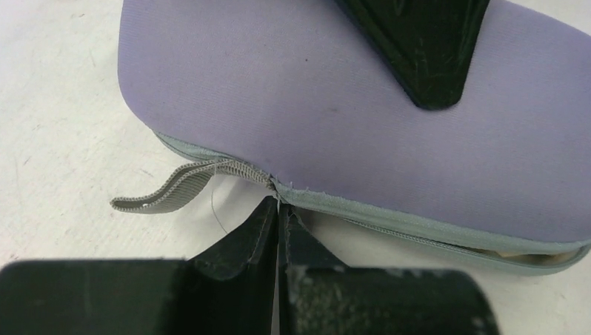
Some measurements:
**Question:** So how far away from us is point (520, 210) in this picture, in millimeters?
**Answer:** 104 mm or so.

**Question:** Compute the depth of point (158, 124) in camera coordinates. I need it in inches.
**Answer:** Roughly 4.6 in.

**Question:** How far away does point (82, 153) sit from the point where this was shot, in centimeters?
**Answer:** 18.8 cm, roughly.

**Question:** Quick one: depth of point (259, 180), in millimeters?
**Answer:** Close to 121 mm.

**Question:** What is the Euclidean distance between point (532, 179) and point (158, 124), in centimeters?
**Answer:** Close to 12.8 cm.

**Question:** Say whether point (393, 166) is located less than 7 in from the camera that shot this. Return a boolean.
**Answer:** true

